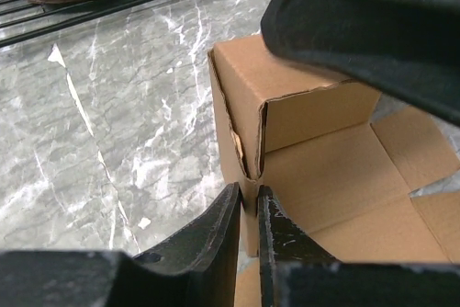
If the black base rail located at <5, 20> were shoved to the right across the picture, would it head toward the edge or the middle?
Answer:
The middle
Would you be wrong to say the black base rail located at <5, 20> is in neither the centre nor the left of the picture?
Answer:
Yes
